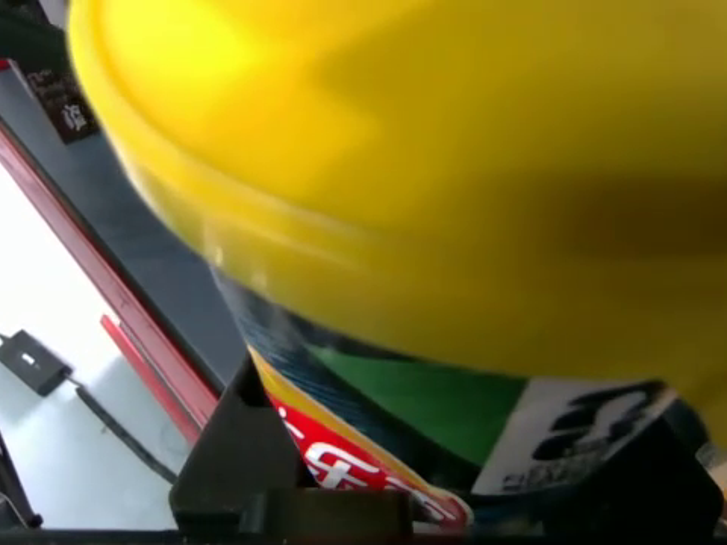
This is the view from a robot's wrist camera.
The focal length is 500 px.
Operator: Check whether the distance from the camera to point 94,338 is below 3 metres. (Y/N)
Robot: Y
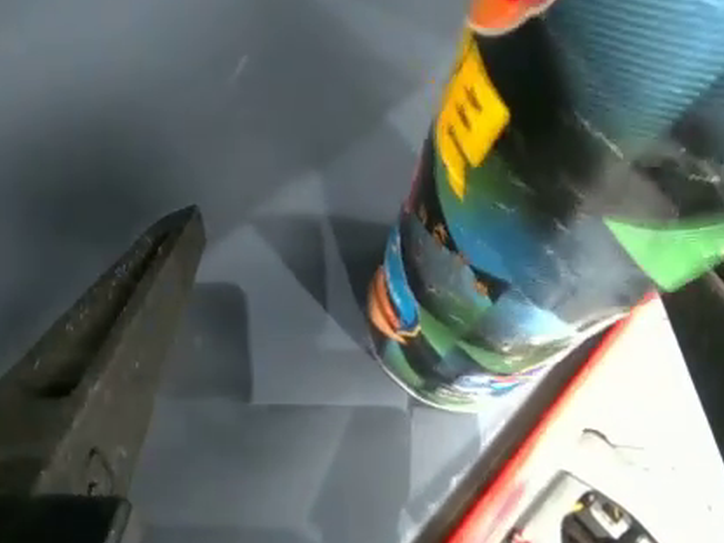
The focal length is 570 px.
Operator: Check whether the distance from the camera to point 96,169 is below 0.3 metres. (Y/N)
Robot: Y
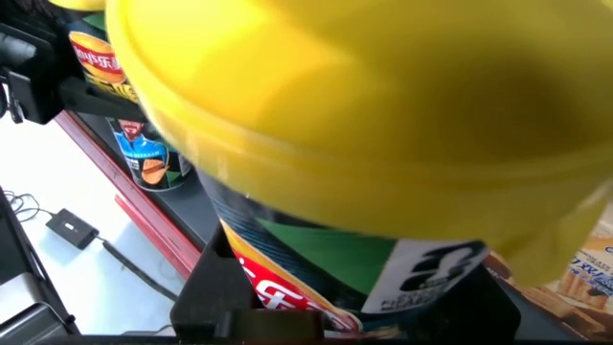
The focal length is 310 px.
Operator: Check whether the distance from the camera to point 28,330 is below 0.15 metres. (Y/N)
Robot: N
